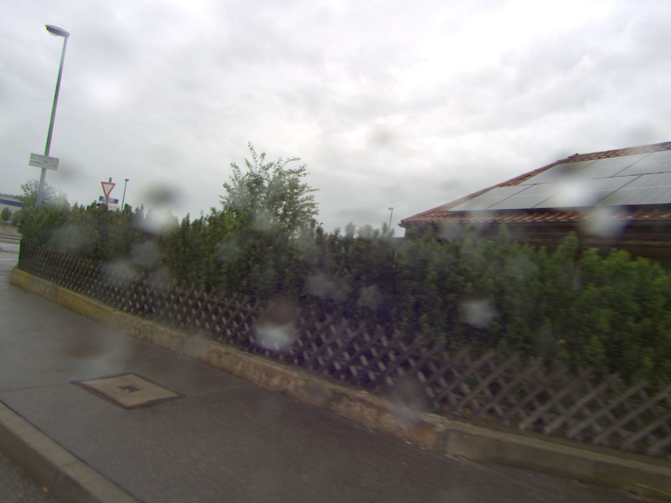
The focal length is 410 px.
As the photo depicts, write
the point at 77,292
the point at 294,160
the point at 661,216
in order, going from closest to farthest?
1. the point at 661,216
2. the point at 77,292
3. the point at 294,160

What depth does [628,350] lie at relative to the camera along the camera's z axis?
3411 mm

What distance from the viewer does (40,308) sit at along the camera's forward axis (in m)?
6.98

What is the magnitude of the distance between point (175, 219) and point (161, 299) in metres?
1.34

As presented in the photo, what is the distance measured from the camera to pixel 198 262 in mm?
5777

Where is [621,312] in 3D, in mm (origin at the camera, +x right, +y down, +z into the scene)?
(2463, 504, 3456)

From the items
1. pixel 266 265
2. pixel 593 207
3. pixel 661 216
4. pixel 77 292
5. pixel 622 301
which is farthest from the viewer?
pixel 77 292

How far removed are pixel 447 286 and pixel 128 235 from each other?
207 inches

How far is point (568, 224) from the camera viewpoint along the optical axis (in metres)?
6.36

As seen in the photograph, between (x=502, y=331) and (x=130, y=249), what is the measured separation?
5.78 meters

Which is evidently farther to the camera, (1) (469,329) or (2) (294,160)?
(2) (294,160)

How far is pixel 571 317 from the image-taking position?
3615mm

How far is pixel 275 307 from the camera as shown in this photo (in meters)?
4.43

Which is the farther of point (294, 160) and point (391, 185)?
point (294, 160)

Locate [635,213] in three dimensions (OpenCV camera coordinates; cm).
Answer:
(445, -55, 597)

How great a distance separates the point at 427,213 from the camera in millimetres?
9935

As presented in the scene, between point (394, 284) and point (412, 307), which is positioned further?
point (394, 284)

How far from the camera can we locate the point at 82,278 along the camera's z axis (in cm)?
691

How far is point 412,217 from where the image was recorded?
9.73 metres

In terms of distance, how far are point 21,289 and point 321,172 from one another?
760 cm

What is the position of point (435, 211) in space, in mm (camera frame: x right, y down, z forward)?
(2443, -921, 9974)

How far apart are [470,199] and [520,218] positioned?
2745mm

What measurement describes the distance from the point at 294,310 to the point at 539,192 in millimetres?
6139
